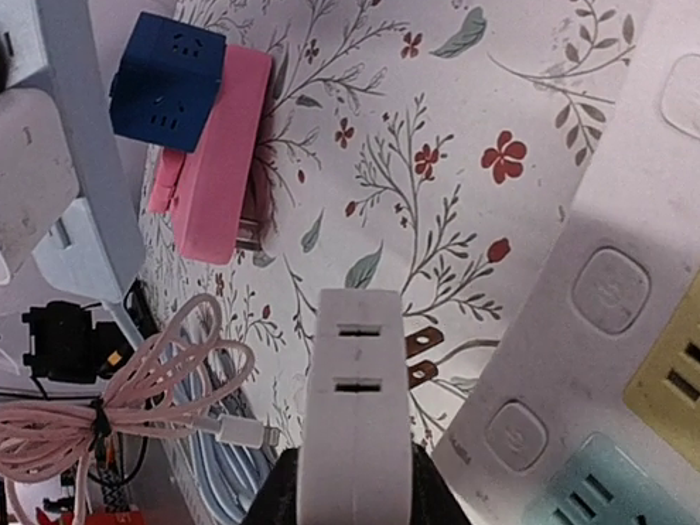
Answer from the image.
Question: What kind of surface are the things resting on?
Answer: A floral-patterned cloth

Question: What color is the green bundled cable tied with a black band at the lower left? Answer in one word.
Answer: Pink

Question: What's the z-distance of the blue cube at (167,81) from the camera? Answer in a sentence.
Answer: I'd estimate 252mm.

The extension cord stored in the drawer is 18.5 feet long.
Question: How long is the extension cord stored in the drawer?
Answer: 18.5 feet

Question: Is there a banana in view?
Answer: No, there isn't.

